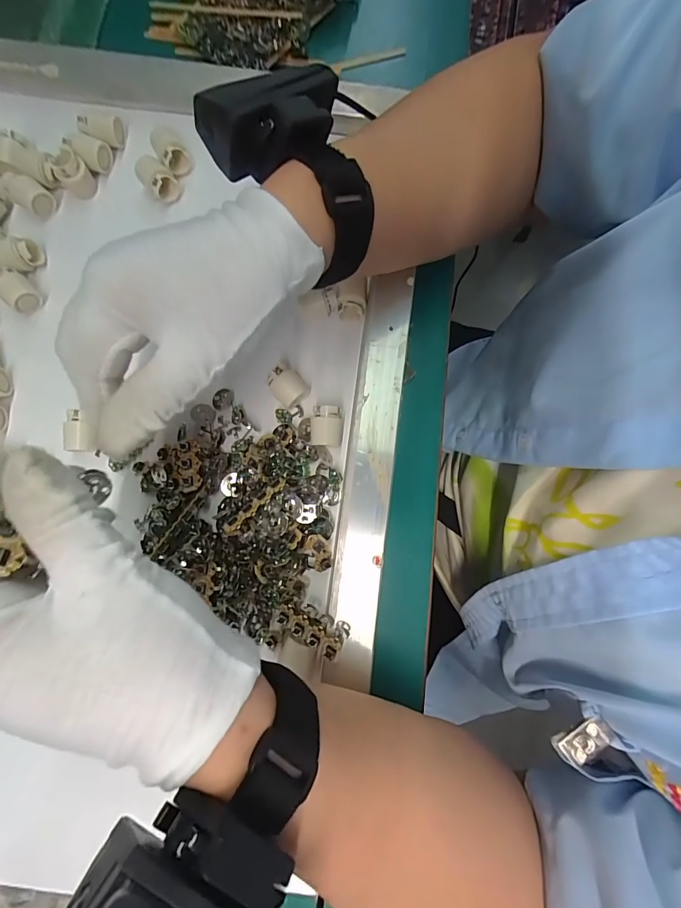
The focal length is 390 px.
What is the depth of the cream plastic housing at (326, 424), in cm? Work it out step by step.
Edges: (327, 405), (327, 447)
True size ≈ 2.8 cm
Size in pixels = 447 − 405 = 42 px
Distance from the camera = focal length × true size / size in pixels = 390 × 2.8 / 42 = 26.0 cm
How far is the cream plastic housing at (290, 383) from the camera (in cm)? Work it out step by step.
Edges: (272, 370), (300, 402)
True size ≈ 2.9 cm
Size in pixels = √((300 − 272)² + (402 − 370)²) = 43 px
Distance from the camera = focal length × true size / size in pixels = 390 × 2.9 / 43 = 26.3 cm
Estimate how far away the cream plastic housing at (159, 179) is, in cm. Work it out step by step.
Edges: (138, 159), (177, 200)
True size ≈ 4.1 cm
Size in pixels = √((177 − 138)² + (200 − 159)²) = 57 px
Distance from the camera = focal length × true size / size in pixels = 390 × 4.1 / 57 = 28.1 cm
